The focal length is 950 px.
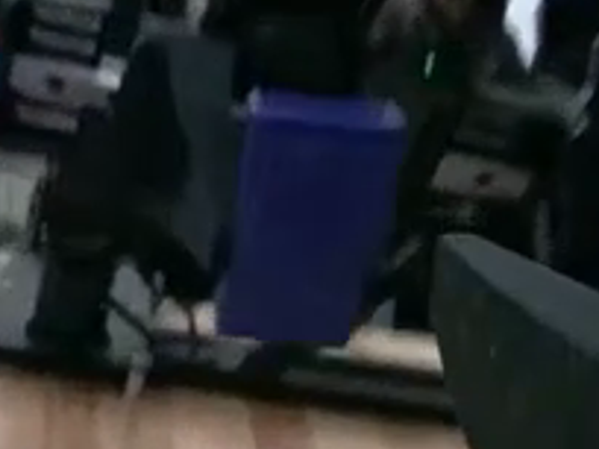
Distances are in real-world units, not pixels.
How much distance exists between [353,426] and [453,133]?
439 mm

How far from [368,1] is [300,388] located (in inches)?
18.83

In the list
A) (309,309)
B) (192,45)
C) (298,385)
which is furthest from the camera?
(298,385)

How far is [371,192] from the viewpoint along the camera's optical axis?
22.1 centimetres

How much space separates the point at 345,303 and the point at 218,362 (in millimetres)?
513

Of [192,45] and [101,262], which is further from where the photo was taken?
[101,262]

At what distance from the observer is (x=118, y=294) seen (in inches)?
29.82

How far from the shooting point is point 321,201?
219 millimetres

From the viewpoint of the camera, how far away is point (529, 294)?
95mm

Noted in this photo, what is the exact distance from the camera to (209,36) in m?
0.289

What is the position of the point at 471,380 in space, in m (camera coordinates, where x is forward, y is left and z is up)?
(0.103, -0.017, -0.015)

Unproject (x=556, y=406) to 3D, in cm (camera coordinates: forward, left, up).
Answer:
(8.9, -2.1, -1.5)

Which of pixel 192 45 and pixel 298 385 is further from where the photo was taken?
pixel 298 385

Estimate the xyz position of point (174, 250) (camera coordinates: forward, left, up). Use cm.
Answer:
(24.3, 3.2, -0.7)

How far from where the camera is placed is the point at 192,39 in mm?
282

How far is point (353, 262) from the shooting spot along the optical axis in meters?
0.225

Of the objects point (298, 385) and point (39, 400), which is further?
point (298, 385)

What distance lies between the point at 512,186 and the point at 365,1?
0.075 m

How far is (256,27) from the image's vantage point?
0.969 ft

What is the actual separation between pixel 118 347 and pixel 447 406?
0.249m

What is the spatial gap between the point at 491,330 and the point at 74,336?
63.2 cm

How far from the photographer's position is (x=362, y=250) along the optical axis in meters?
0.225

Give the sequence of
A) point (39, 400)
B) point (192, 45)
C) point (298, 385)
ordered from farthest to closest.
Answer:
1. point (298, 385)
2. point (39, 400)
3. point (192, 45)
